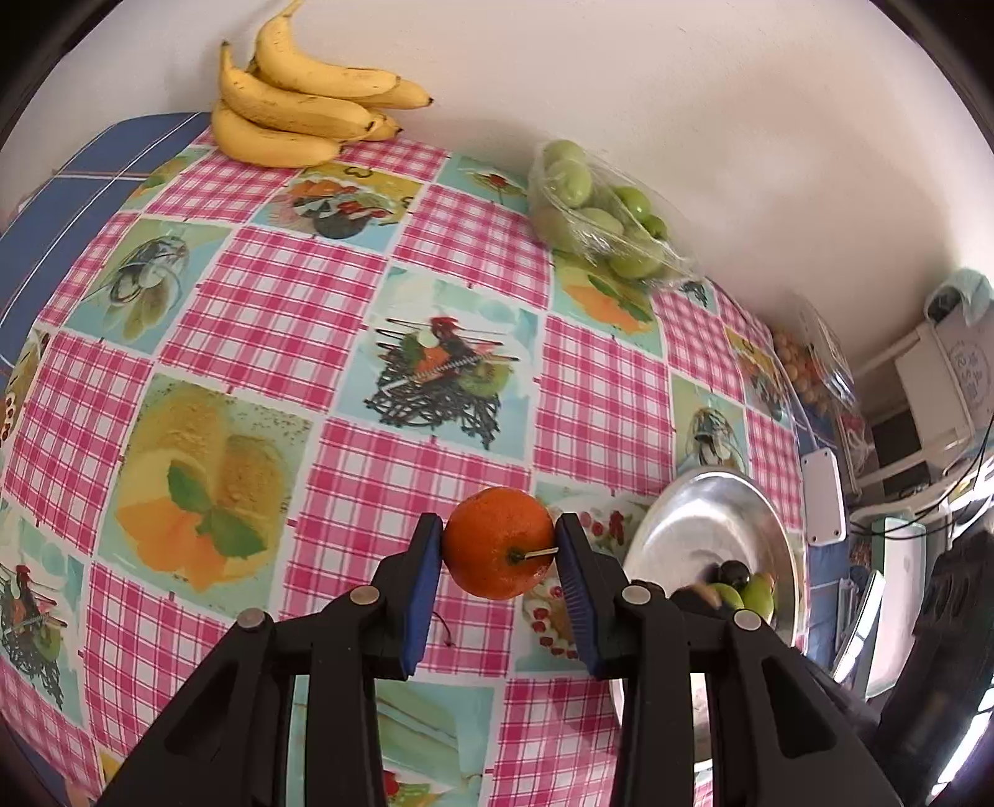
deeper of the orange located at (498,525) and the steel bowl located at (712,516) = steel bowl
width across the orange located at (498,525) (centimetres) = 4
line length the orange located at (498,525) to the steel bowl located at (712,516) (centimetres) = 25
